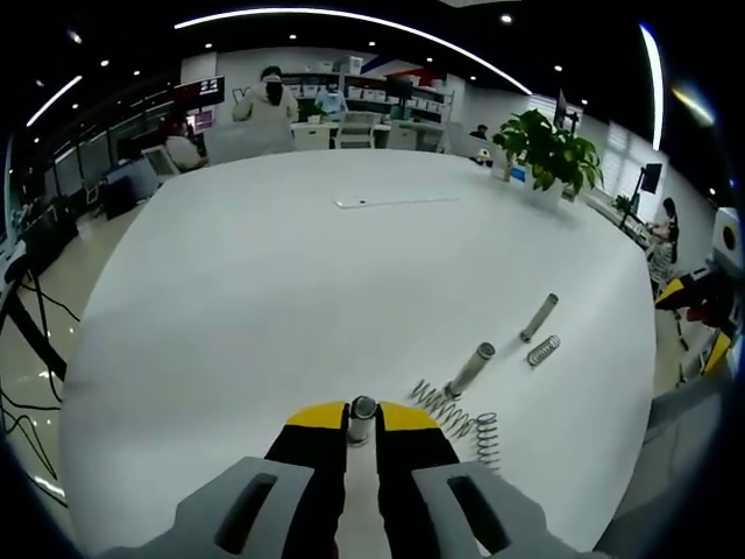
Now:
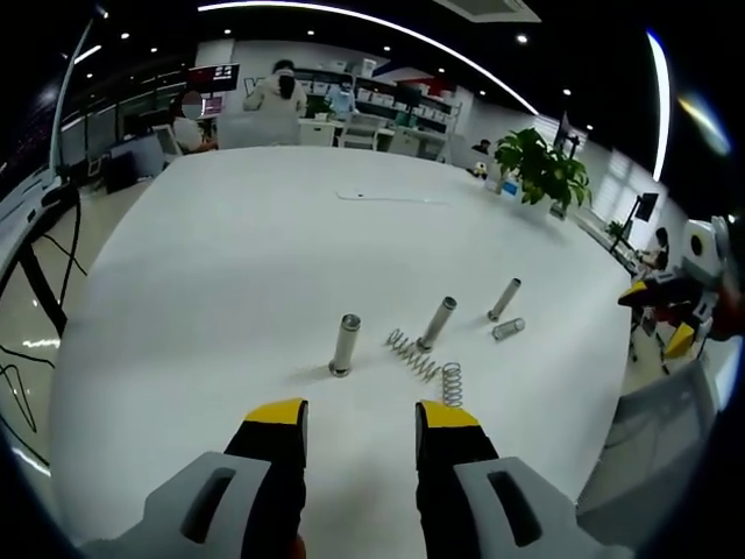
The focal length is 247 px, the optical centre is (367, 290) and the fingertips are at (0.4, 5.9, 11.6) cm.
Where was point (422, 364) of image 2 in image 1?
[452, 417]
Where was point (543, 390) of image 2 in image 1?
[579, 416]
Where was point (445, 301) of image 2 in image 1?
[480, 349]
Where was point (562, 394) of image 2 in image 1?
[598, 414]
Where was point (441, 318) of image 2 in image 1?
[476, 366]
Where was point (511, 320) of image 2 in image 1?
[545, 340]
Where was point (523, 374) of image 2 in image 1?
[560, 403]
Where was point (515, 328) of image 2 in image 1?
[549, 348]
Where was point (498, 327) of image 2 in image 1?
[533, 351]
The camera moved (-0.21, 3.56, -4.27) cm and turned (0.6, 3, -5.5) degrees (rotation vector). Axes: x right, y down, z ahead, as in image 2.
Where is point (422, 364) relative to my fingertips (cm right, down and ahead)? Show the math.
Same point in image 1: (452, 417)
Lens distortion: too large to triangulate
Depth by eye ≈ 20.2 cm
Right of the camera ≈ 4.8 cm
Down from the camera ≈ 6.4 cm
From the fingertips = (right, down, depth) − fingertips = (4.8, 6.4, 20.2) − (0.4, 5.9, 11.6) = (4.4, 0.5, 8.6) cm
Is that point where the fingertips would close? no
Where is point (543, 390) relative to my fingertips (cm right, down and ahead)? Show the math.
Same point in image 1: (579, 416)
Lens distortion: too large to triangulate
Depth by eye ≈ 19.8 cm
Right of the camera ≈ 18.8 cm
Down from the camera ≈ 10.7 cm
From the fingertips = (right, down, depth) − fingertips = (18.8, 10.7, 19.8) − (0.4, 5.9, 11.6) = (18.4, 4.8, 8.2) cm
Is that point where the fingertips would close? no
